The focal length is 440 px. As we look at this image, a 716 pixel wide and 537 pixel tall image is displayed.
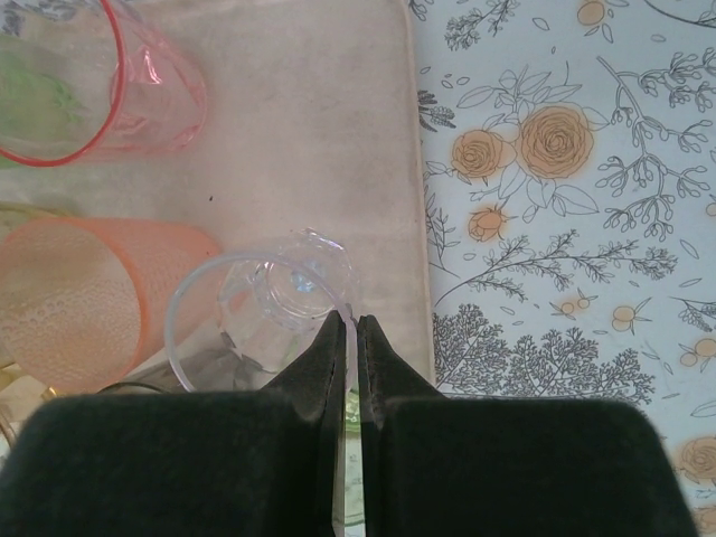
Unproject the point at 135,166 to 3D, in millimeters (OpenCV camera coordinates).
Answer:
(-140, -63, 274)

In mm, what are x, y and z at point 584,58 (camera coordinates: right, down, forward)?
(117, -108, 227)

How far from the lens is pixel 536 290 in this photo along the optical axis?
0.251 metres

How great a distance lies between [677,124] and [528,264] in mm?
103

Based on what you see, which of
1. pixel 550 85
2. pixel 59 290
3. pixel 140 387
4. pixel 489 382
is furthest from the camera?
pixel 489 382

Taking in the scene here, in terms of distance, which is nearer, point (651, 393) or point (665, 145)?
point (665, 145)

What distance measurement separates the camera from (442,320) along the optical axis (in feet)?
0.862

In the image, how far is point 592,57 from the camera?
8.92 inches

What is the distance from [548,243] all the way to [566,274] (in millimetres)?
21

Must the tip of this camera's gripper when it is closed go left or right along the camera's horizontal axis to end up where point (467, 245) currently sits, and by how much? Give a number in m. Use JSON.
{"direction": "right", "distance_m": 0.063}

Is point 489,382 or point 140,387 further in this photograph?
point 489,382

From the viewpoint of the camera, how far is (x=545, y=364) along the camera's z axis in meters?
0.258

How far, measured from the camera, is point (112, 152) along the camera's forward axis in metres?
0.194

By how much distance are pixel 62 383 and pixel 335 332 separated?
14.4cm

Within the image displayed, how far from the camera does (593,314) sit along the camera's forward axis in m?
0.249

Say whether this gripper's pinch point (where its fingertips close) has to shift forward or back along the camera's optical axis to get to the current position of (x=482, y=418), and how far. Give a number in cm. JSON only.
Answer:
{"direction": "back", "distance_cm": 11.5}

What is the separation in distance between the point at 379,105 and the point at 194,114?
0.103 meters

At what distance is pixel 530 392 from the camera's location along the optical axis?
26.2cm

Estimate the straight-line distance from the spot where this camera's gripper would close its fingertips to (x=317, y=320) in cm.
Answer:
6.3

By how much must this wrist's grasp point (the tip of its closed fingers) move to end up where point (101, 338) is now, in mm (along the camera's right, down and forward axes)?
(-106, 11, 33)

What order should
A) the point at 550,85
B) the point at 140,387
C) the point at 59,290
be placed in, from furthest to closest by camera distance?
the point at 550,85 → the point at 140,387 → the point at 59,290

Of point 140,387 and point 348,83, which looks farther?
point 348,83

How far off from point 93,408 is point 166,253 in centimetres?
18.9

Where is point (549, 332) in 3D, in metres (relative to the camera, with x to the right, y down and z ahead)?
(0.110, 0.038, 0.254)

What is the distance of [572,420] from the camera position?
0.034m

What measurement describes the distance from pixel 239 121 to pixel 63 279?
0.427 feet

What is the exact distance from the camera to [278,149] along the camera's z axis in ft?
0.845
